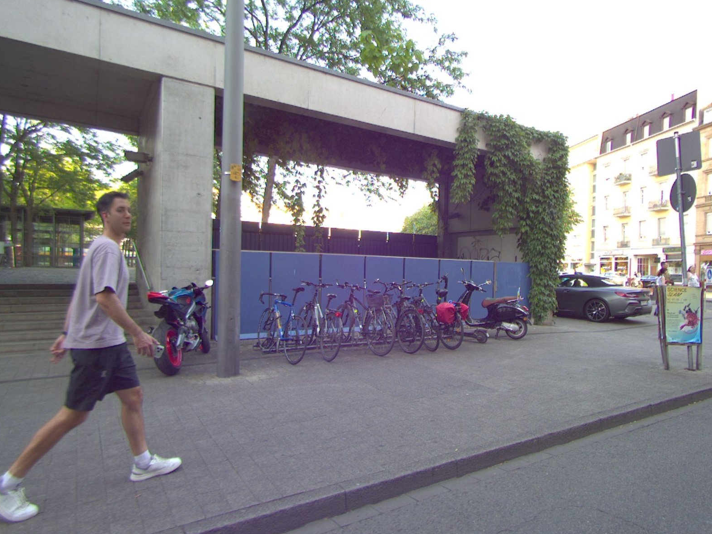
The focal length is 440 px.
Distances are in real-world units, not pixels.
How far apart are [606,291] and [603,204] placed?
2137 inches

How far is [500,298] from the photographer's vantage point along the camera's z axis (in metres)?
9.11

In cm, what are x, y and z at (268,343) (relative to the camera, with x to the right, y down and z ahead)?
(-148, 126, 760)

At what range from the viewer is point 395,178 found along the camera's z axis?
1451cm

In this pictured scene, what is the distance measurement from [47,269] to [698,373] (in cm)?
793

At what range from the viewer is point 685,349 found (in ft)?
27.6

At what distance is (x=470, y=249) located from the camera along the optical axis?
14187mm

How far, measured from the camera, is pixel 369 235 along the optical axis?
1361 centimetres

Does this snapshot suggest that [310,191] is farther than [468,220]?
No

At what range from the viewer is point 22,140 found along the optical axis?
869 inches

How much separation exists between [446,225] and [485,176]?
391cm

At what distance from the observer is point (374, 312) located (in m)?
7.15

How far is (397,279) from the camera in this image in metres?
9.58

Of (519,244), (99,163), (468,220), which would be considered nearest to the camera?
(519,244)

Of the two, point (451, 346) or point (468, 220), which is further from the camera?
point (468, 220)

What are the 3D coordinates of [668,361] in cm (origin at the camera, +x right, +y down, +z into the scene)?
(497, 145, 689)

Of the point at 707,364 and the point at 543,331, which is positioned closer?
the point at 707,364

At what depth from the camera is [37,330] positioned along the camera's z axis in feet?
8.64

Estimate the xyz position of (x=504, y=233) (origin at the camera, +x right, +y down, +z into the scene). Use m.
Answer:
(4.39, -0.95, 13.02)

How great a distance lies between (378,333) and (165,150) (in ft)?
14.3

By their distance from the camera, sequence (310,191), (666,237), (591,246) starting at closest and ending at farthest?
(310,191), (666,237), (591,246)

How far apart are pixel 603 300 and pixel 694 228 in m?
42.7

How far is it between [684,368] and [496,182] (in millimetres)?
5721
